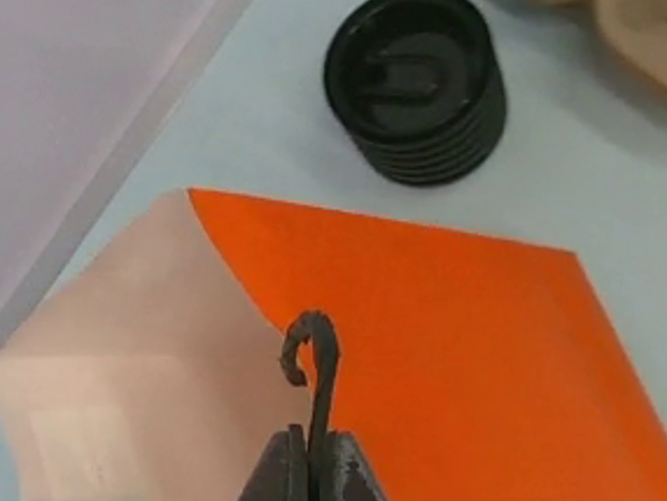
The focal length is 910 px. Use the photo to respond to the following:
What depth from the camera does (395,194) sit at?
0.542 meters

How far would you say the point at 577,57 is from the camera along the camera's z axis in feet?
1.721

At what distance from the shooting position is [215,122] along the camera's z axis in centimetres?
59.8

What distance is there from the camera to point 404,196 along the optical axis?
1.769 feet

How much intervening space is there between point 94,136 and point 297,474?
533 mm

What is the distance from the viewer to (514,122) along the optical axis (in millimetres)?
528

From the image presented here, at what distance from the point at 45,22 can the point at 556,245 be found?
31.7 centimetres

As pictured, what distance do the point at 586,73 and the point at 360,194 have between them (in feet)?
0.474

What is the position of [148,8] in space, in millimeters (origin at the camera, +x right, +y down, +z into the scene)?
(-117, -152, 590)

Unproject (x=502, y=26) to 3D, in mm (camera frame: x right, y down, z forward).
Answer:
(98, -129, 545)

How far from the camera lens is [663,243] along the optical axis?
483 mm

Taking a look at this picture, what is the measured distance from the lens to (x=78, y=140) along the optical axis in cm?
60.6

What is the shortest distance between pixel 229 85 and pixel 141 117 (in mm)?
69

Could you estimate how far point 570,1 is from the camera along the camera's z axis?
486 mm

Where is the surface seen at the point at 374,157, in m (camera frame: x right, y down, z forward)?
(0.022, -0.050, 0.503)

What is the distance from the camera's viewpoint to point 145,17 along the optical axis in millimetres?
592
